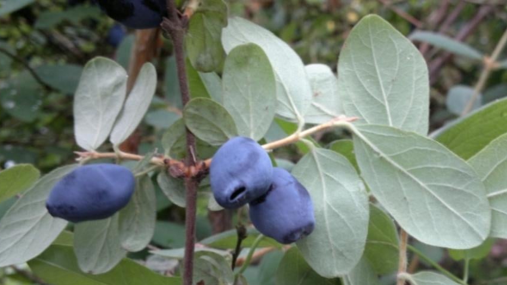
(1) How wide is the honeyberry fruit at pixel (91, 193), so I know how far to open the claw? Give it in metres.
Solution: About 0.010 metres.
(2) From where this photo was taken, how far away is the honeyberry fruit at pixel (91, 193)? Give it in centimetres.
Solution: About 17.0 centimetres.
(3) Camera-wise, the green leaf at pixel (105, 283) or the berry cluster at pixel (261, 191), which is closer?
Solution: The berry cluster.
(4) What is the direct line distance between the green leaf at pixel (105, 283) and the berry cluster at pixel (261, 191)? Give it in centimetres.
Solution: About 5.8 centimetres.
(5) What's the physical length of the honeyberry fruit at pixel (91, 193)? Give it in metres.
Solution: About 0.017 metres.
